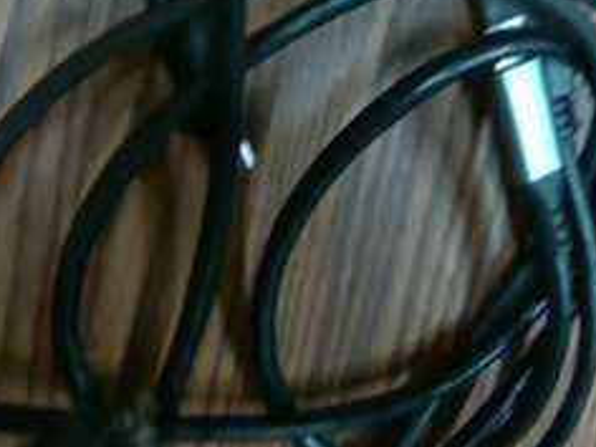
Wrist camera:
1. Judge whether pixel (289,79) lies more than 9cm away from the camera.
Yes.
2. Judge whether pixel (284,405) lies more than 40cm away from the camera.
No.
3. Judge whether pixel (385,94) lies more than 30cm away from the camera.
No.
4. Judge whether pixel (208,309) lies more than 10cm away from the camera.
Yes.
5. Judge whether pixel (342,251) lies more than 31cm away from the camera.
No.
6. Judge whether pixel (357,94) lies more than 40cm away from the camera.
No.
